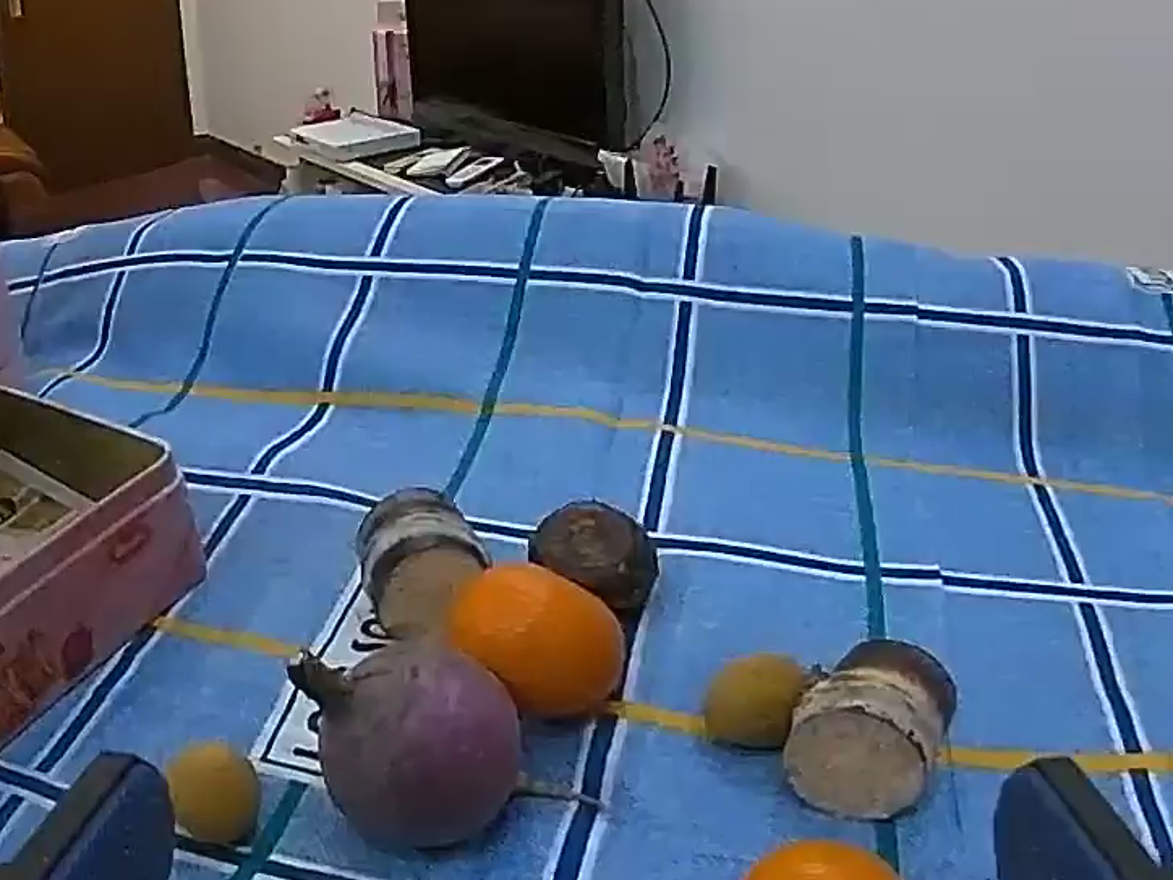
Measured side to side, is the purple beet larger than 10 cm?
No
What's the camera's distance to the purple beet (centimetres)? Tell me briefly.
The camera is 21.3 cm from the purple beet.
